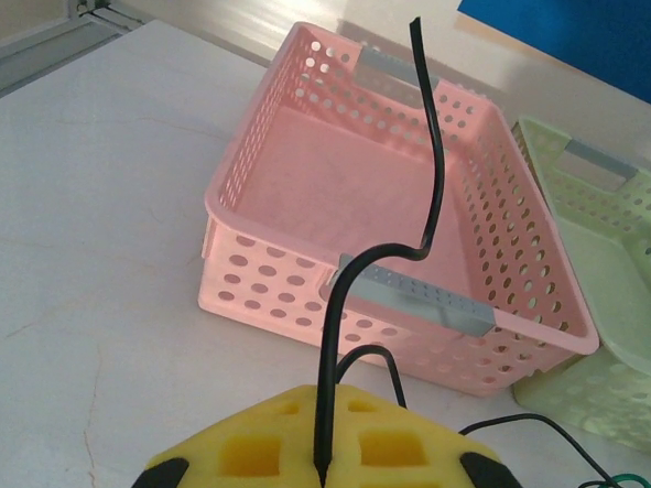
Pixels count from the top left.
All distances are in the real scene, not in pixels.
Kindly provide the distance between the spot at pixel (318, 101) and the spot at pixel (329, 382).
39.2 centimeters
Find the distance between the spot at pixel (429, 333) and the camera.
22.4 centimeters
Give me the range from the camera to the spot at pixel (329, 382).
7.5 centimeters
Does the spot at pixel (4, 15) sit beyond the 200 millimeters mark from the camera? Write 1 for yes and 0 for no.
1
